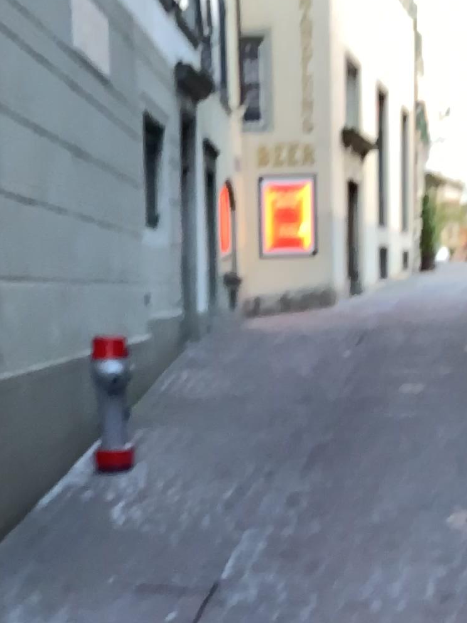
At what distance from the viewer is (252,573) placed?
391 centimetres

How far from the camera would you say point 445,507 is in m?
4.52

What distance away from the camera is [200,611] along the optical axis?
360cm

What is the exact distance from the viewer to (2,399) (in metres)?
4.53

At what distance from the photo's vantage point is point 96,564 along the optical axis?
13.5 ft
